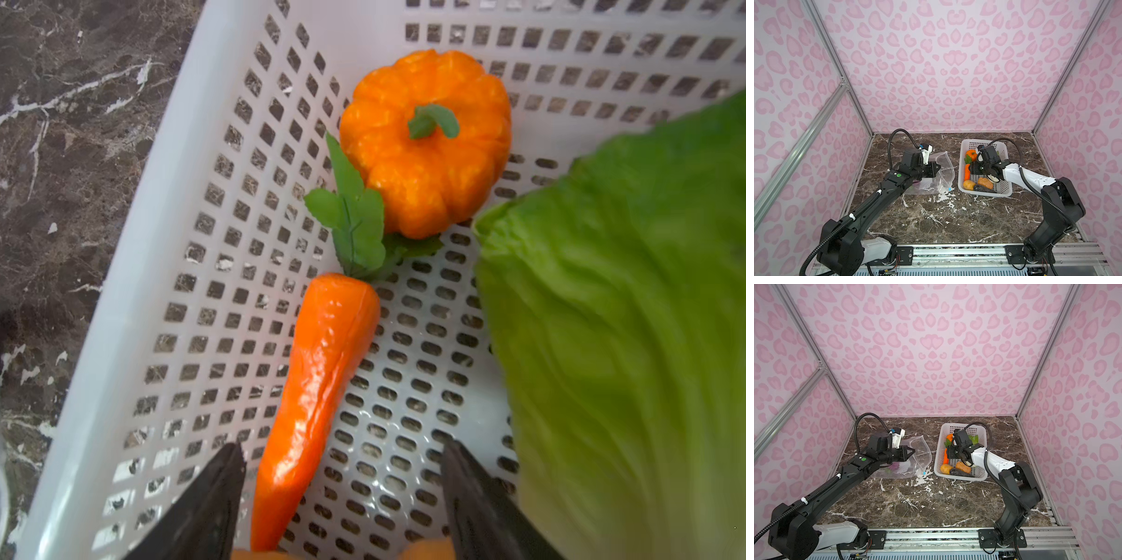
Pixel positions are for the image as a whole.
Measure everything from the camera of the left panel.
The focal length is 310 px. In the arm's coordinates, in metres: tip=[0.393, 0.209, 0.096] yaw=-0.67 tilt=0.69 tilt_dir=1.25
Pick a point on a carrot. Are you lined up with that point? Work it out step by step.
Carrot: pixel (326, 369)
Going straight down, the gripper lands at: (376, 407)
Error right in the image ~ -0.018 m
Error up in the image ~ 0.021 m
Image right, in the arm's axes = (cos(yaw), sin(yaw)) = (cos(-0.67), sin(-0.67)) = (0.784, -0.621)
Image up, in the arm's axes = (-sin(yaw), cos(yaw)) = (0.621, 0.784)
Move = error right * image right + error up * image up = -0.018 * (0.784, -0.621) + 0.021 * (0.621, 0.784) = (-0.001, 0.028) m
New position = tip + move = (0.393, 0.209) + (-0.001, 0.028) = (0.392, 0.237) m
Length of the move = sqrt((-0.001)**2 + 0.028**2) = 0.028 m
Lined up (within 0.02 m)? 0.028 >= 0.02, so no
